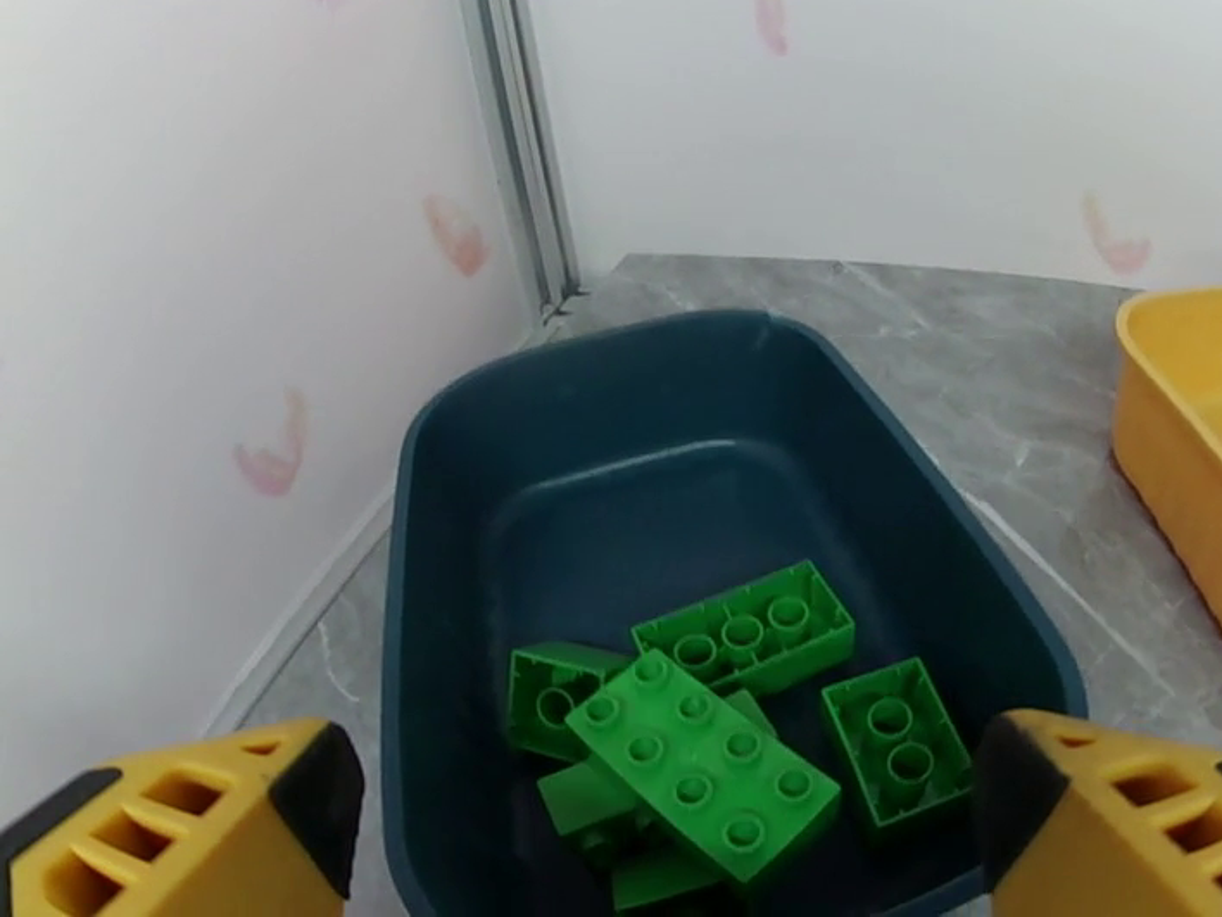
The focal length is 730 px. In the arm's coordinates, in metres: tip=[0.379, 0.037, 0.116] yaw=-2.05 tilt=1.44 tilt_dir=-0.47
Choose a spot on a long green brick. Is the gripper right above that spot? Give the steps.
Long green brick: pixel (725, 788)
Where the gripper would land: (718, 889)
Error right in the image ≈ 0.002 m
Error up in the image ≈ 0.024 m
Image right, in the arm's axes = (cos(yaw), sin(yaw)) = (cos(-2.05), sin(-2.05)) = (-0.461, -0.887)
Image up, in the arm's axes = (-sin(yaw), cos(yaw)) = (0.887, -0.461)
Move = error right · image right + error up · image up = 0.002 · (-0.461, -0.887) + 0.024 · (0.887, -0.461) = (0.020, -0.013) m
Target = tip + move = (0.379, 0.037) + (0.020, -0.013) = (0.399, 0.024) m
Distance to move = √(0.020² + (-0.013)²) = 0.024 m
Lined up (within 0.02 m)? 0.024 ≥ 0.02, so no
